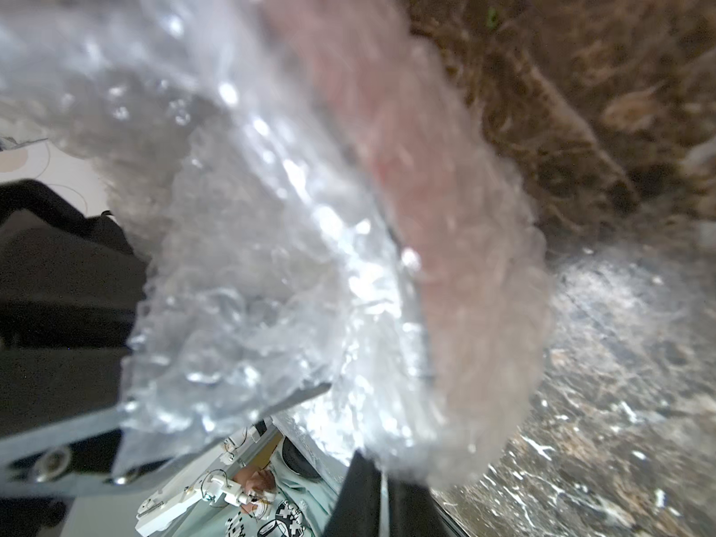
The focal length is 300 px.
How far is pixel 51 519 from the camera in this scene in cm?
9.9

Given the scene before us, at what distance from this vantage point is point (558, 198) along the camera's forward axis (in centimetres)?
7.6

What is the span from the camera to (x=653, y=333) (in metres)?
0.075

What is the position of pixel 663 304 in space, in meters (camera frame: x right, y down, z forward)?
(0.079, 0.009, 0.071)

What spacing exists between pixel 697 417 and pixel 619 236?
0.058m

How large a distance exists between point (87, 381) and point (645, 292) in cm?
13.3

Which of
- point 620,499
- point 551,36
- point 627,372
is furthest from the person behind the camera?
point 620,499

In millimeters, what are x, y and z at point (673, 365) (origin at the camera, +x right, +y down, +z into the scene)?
(88, 25, 76)

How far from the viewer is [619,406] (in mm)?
93

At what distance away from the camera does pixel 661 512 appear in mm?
103

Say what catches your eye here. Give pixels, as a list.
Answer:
- bubble wrap [257,278]

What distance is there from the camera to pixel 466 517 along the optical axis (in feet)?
0.790

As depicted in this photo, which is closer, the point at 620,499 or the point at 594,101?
the point at 594,101

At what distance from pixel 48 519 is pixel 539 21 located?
0.182 m

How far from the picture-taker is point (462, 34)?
0.238 feet

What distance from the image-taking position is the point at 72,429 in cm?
6.7

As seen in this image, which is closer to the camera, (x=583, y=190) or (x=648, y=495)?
(x=583, y=190)

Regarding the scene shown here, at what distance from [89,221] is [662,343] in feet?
0.615
